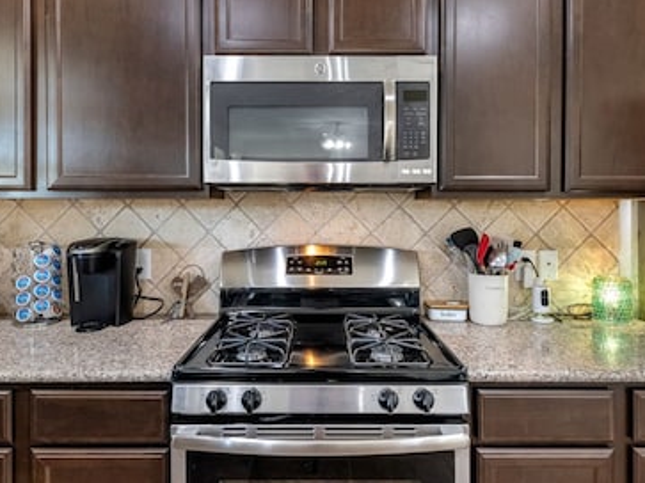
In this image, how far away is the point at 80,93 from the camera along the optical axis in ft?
6.16

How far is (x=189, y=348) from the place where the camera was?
1.79 m

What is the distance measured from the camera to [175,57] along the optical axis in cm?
186

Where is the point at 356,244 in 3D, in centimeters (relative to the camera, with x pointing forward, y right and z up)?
(225, 14, -1)

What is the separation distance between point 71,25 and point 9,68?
0.87 feet

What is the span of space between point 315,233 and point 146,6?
105cm

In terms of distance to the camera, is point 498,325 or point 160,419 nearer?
point 160,419

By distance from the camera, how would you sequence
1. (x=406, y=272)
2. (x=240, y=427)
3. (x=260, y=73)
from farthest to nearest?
(x=406, y=272)
(x=260, y=73)
(x=240, y=427)

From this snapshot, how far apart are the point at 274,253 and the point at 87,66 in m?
0.97

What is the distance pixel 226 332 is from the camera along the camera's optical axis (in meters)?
1.96

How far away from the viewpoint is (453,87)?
1.86m

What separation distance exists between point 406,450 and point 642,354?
828mm

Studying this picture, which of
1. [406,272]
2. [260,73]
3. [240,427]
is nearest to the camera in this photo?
[240,427]

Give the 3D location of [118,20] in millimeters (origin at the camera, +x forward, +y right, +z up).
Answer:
(1853, -712, 773)

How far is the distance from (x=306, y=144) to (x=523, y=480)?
122 centimetres

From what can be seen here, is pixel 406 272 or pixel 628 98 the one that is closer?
pixel 628 98

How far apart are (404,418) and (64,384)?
0.97 metres

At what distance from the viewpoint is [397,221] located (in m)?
2.24

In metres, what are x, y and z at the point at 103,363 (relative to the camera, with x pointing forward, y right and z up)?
(1.65, -0.65, -0.35)

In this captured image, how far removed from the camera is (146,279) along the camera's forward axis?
2.26 m

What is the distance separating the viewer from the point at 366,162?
185 cm

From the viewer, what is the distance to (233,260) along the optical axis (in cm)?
220

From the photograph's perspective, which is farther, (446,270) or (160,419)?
(446,270)
